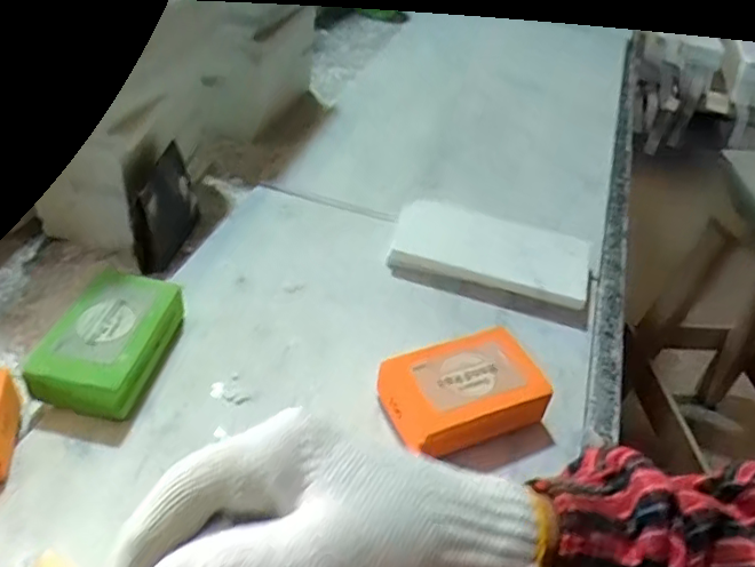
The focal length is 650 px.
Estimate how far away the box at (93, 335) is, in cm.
40.7
